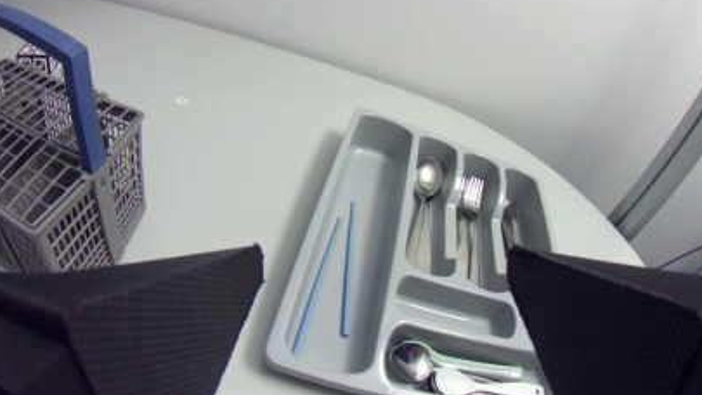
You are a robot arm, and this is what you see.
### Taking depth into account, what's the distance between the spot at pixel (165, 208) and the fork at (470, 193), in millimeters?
385mm

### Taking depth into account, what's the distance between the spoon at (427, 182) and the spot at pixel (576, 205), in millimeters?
321mm

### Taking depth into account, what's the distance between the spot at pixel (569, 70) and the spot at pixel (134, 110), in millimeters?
747mm

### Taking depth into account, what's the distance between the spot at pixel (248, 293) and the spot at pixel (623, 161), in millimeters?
970mm

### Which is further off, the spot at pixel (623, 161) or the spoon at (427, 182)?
the spot at pixel (623, 161)

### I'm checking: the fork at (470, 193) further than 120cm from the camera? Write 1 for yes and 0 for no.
0

